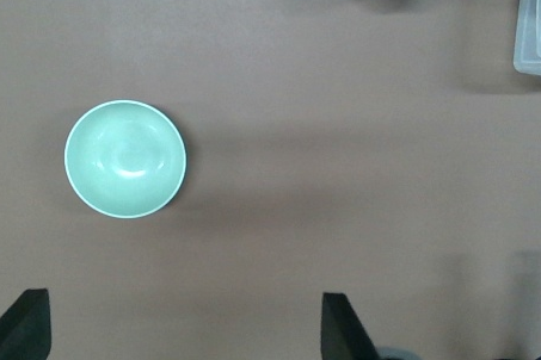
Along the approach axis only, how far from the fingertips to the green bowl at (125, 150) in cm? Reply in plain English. 39.9cm along the approach axis.
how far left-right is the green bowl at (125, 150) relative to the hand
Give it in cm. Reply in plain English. Close to 10.0cm to the left.
